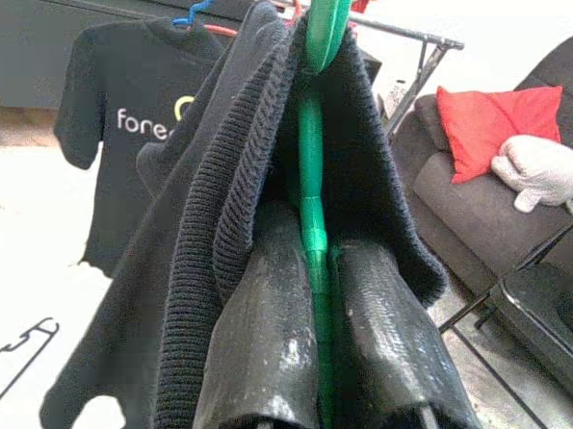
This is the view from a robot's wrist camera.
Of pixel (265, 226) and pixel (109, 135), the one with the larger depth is pixel (109, 135).
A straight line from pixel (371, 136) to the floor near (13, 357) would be 988 mm long.
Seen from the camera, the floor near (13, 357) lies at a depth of 800 mm.
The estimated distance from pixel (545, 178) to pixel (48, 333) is 1433 mm.
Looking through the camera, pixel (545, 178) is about 1205 mm away.
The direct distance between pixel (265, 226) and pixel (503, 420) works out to 1349 mm.
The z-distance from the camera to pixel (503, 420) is 1119 mm.
